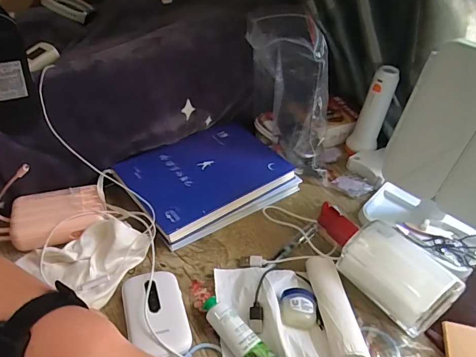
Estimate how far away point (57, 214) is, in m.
0.458
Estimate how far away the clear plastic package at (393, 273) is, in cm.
40.8
